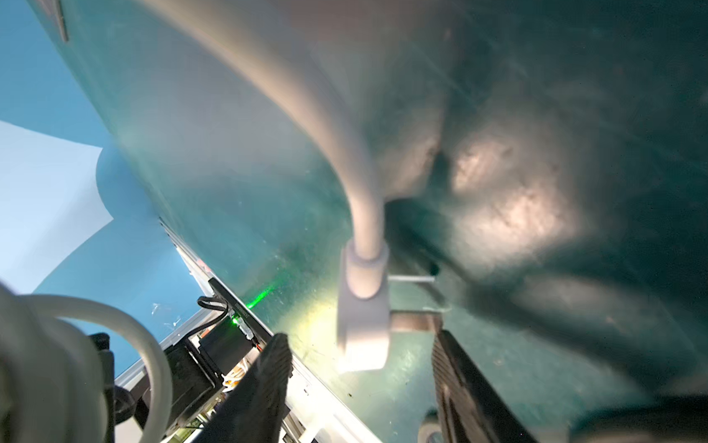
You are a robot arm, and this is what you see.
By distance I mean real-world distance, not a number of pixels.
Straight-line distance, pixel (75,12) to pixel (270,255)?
Approx. 25.7 centimetres.
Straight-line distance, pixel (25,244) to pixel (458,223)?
Approx. 67.1 centimetres.
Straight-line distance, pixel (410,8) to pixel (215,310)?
Approx. 52.5 centimetres.
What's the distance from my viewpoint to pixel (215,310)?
Approx. 48.9 centimetres.
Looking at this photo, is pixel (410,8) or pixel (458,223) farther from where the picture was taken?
Pixel (458,223).
